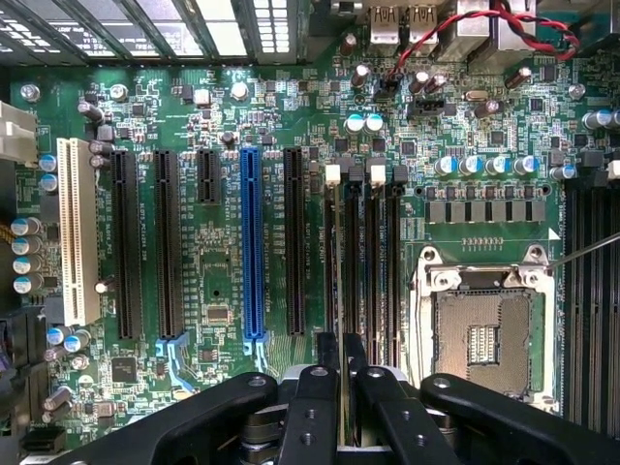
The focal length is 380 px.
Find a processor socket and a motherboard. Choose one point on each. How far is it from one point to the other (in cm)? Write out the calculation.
Processor socket: pixel (482, 340), depth: about 19.5 cm
Motherboard: pixel (223, 144), depth: about 18.8 cm
Offset across the image: about 16.5 cm
Depth offset = 19.5 - 18.8 = 0.7 cm
Straight-line distance = sqrt(offset across the image^2 + depth offset^2) = sqrt(16.5^2 + 0.7^2) = 16.5 cm
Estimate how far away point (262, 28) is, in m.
0.151
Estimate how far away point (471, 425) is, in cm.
9.5
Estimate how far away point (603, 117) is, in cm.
18.8
